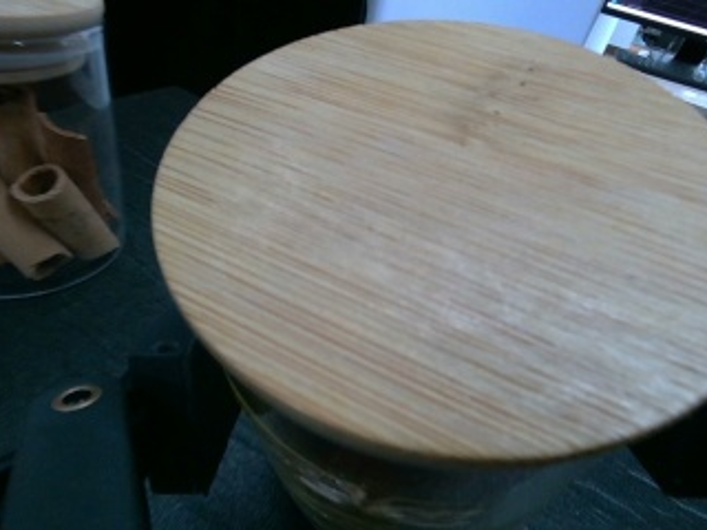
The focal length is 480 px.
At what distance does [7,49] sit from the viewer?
0.392ft

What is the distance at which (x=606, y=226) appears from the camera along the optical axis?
0.142ft

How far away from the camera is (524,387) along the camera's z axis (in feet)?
0.113

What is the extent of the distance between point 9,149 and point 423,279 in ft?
0.485

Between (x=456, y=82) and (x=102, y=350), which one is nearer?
(x=456, y=82)

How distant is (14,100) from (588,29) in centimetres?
160.3

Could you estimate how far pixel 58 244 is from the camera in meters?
0.157

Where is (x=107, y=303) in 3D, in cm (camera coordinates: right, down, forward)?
(-8.1, 1.3, 16.1)

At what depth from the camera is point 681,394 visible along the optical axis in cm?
3.3

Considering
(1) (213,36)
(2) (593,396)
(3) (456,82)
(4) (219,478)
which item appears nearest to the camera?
(2) (593,396)

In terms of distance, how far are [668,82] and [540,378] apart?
153.1 centimetres

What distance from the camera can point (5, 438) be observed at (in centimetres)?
12.2

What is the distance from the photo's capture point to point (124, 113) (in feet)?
0.878

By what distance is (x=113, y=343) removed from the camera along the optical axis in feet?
0.490

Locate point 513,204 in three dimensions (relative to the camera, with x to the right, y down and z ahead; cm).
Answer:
(1.5, -0.6, 4.5)

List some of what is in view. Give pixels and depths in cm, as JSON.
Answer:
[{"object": "bamboo lid", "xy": [469, 246], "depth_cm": 4.2}]

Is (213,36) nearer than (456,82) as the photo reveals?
No
